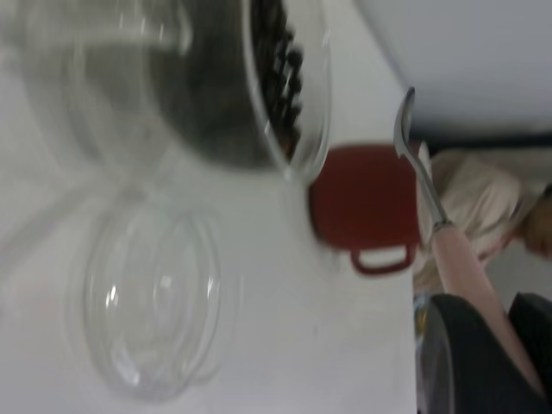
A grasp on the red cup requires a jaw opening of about 8 cm.
